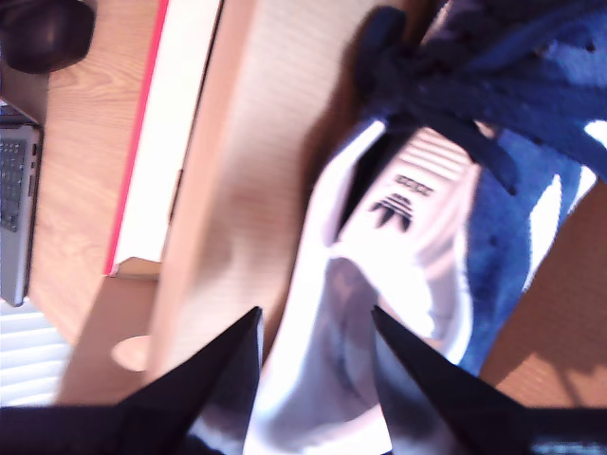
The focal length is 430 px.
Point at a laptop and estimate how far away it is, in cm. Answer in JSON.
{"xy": [14, 209], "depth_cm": 55.1}
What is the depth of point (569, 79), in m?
0.115
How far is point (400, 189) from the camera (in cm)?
14.4
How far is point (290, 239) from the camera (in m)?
0.178
